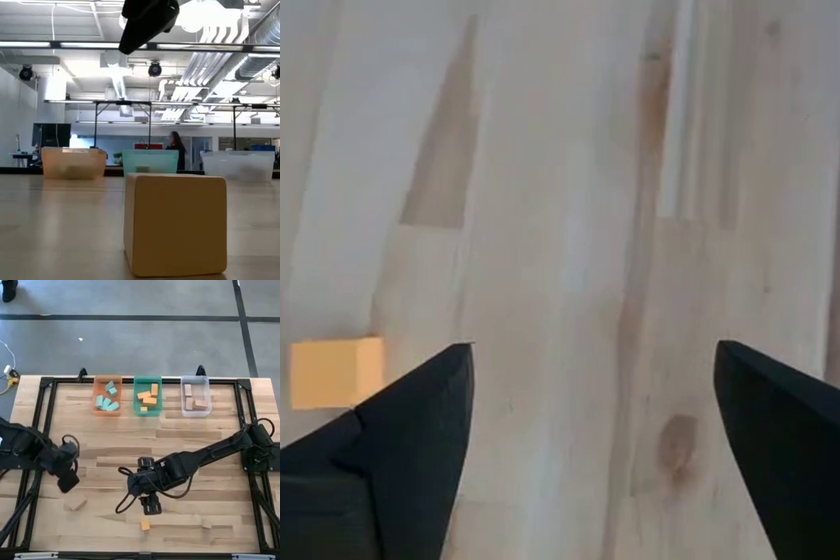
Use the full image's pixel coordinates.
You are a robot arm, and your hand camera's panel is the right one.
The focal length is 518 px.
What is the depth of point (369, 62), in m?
0.266
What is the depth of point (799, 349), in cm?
24.6
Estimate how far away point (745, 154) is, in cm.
25.7
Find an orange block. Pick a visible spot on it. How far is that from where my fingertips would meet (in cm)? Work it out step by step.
Where the fingertips would meet: pixel (602, 362), depth ≈ 10.9 cm
Orange block: pixel (338, 371), depth ≈ 22.0 cm
Forward = object depth − fingertip depth = 22.0 − 10.9 = 11.1 cm
Right of the fingertips ≈ -10.2 cm
Down from the fingertips ≈ 2.3 cm
Straight-line distance = √(forward² + right² + down²) = √(11.1² + (-10.2)² + 2.3²) = 15.2 cm
